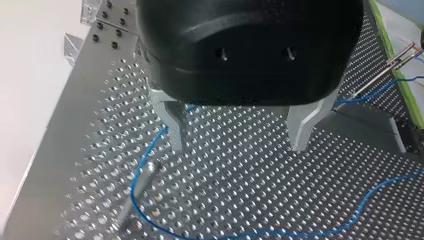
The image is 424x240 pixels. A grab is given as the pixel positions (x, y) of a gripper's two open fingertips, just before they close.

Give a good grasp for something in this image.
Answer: [[124, 197], [168, 171]]

